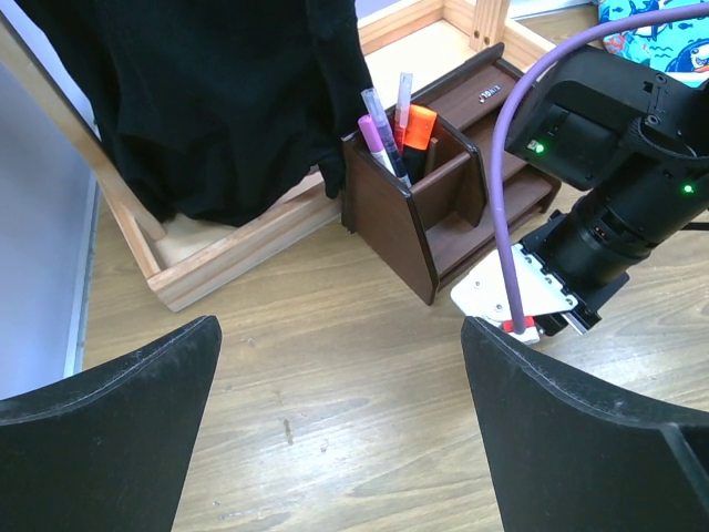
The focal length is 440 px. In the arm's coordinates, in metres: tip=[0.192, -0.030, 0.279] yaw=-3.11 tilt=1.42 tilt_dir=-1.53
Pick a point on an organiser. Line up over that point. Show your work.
Organiser: pixel (417, 233)
Where the gripper would land: (367, 452)
Offset right in the image ≈ 0.049 m
Offset up in the image ≈ 0.159 m
Image right, in the arm's axes = (cos(yaw), sin(yaw)) = (cos(-3.11), sin(-3.11)) = (-1.000, -0.032)
Image up, in the arm's axes = (-sin(yaw), cos(yaw)) = (0.032, -1.000)
Move = offset right × image right + offset up × image up = 0.049 × (-1.000, -0.032) + 0.159 × (0.032, -1.000) = (-0.044, -0.161) m
Goal = tip + move = (0.192, -0.030) + (-0.044, -0.161) = (0.148, -0.191) m
Length of the move = √((-0.044)² + (-0.161)²) = 0.167 m
Lined up before the move (within 0.02 m)? 0.167 ≥ 0.02, so no
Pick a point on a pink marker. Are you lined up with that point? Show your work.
Pink marker: pixel (370, 133)
Where the gripper would land: (367, 452)
Offset right in the image ≈ 0.012 m
Offset up in the image ≈ 0.221 m
Image right, in the arm's axes = (cos(yaw), sin(yaw)) = (cos(-3.11), sin(-3.11)) = (-1.000, -0.032)
Image up, in the arm's axes = (-sin(yaw), cos(yaw)) = (0.032, -1.000)
Move = offset right × image right + offset up × image up = 0.012 × (-1.000, -0.032) + 0.221 × (0.032, -1.000) = (-0.005, -0.221) m
Goal = tip + move = (0.192, -0.030) + (-0.005, -0.221) = (0.187, -0.251) m
Length of the move = √((-0.005)² + (-0.221)²) = 0.221 m
Lined up (within 0.02 m)? 0.221 ≥ 0.02, so no
